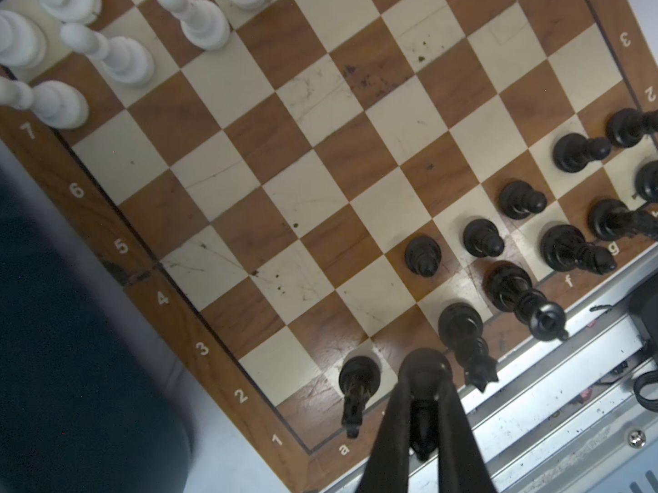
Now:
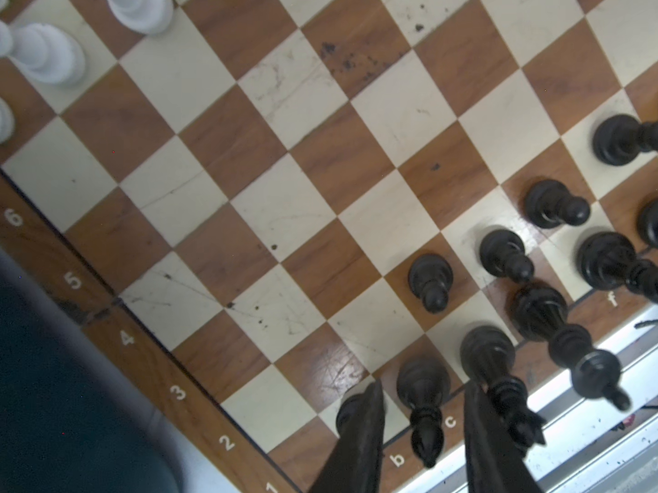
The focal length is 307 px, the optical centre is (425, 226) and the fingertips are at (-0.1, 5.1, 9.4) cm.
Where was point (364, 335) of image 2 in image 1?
[365, 303]
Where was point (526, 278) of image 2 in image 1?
[498, 252]
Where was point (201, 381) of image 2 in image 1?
[223, 338]
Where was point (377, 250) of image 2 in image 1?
[380, 232]
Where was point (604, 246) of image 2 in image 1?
[560, 235]
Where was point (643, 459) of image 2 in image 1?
[598, 427]
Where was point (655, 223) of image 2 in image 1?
[600, 218]
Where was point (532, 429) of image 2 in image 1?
[488, 369]
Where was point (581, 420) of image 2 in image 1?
[546, 391]
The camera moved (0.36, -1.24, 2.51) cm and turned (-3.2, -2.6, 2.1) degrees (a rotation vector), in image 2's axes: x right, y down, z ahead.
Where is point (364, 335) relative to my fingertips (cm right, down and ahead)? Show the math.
Match in image 1: (365, 303)
Lens distortion: small
Without the rotation = (365, 303) rotated by (3.2, 2.6, -2.1) degrees = (382, 286)
Shift in y = 286 - 335 = -49 px
Pixels from centre = 286 - 226 = 60 px
Depth = (focal length × move down - pixels from centre × move ahead) / shift = (307 × (-1.24) - 60 × 2.51) / (-49) = (-380.68 - 150.6) / (-49) = -531.28 / (-49) = 10.8 cm
Right of the camera ≈ -2.2 cm
Down from the camera ≈ 3.6 cm
Offset = (right, down, depth) - fingertips = (-2.2, 3.6, 10.8) - (-0.1, 5.1, 9.4) = (-2.1, -1.5, 1.4) cm
Is that point where the fingertips would close? no
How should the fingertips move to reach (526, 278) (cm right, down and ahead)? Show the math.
Match in image 1: (498, 252)
Lens distortion: small
Without the rotation = (498, 252) rotated by (3.2, 2.6, -2.1) degrees = (513, 232)
Shift in y = 232 - 278 = -46 px
Pixels from centre = 232 - 226 = 6 px
Depth = (focal length × move down - pixels from centre × move ahead) / shift = (307 × (-1.24) - 6 × 2.51) / (-46) = (-380.68 - 15.06) / (-46) = -395.74 / (-46) = 8.6 cm
Right of the camera = (x - centre x) × depth / focal length = (526 - 425) × 8.6 / 307 = 2.8 cm
Down from the camera = (y - centre y) × depth / focal length = (278 - 226) × 8.6 / 307 = 1.5 cm
Offset = (right, down, depth) - fingertips = (2.8, 1.5, 8.6) - (-0.1, 5.1, 9.4) = (2.9, -3.6, -0.8) cm
Is that point where the fingertips would close? no
